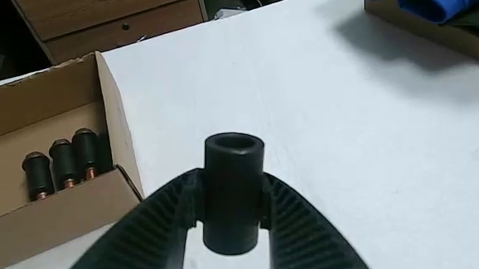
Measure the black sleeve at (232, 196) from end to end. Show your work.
Real size: about 4.3 cm
Edges: (230, 255), (236, 133)
Size in pixels = sqrt((236 - 230)^2 + (255 - 133)^2) = 122 px
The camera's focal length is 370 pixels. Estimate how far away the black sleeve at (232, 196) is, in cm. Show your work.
Depth = focal length * real size / size in pixels = 370 * 4.3 / 122 = 13.0 cm
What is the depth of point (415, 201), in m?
0.24
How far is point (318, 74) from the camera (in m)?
0.34
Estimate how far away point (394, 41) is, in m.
0.35
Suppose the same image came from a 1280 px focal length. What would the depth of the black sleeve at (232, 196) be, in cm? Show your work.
Depth = focal length * real size / size in pixels = 1280 * 4.3 / 122 = 45.1 cm
